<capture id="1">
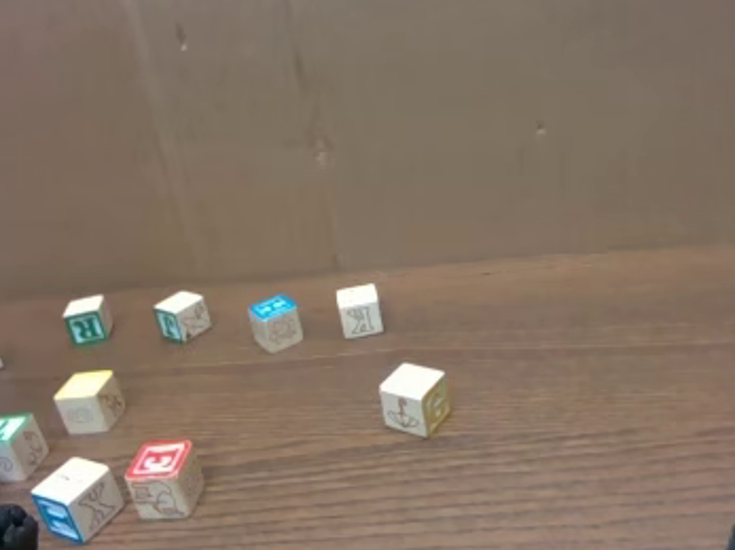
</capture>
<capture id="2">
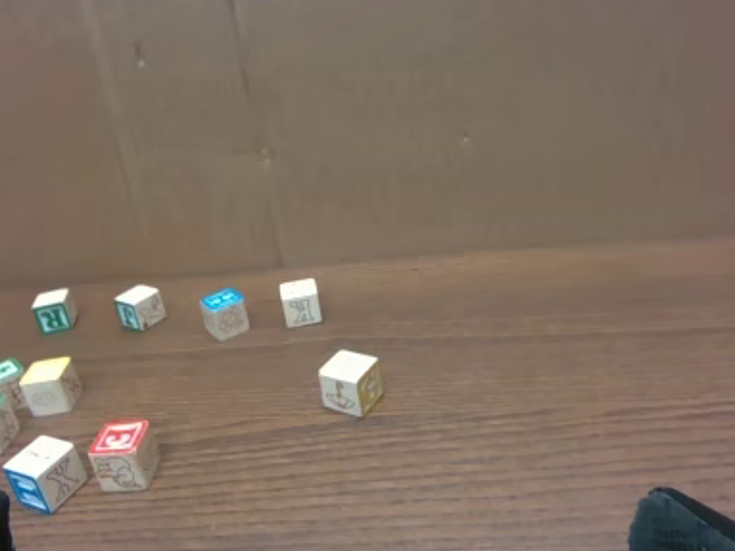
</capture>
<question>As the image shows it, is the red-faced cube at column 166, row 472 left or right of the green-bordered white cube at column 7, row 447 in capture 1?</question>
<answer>right</answer>
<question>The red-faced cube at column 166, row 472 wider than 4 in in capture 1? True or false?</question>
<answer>false</answer>
